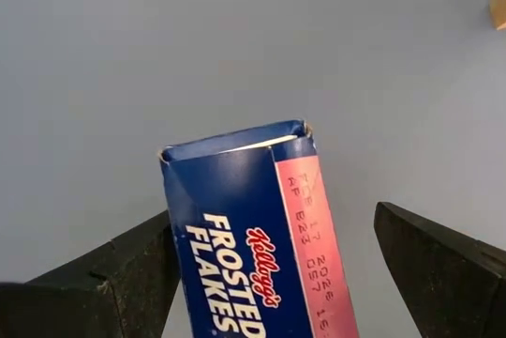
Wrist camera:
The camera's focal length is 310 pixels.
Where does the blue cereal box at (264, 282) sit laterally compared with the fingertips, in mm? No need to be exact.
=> 10 mm to the left
